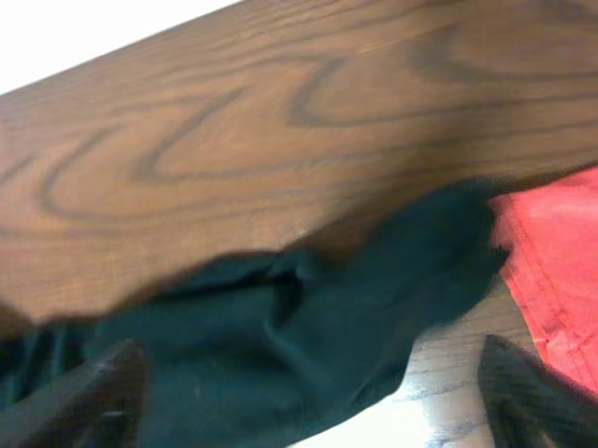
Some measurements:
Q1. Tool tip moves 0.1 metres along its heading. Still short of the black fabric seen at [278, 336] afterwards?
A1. Yes

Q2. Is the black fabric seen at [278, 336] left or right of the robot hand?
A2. Left

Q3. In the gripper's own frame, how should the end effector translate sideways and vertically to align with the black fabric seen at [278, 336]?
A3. Left 0.022 metres and down 0.121 metres

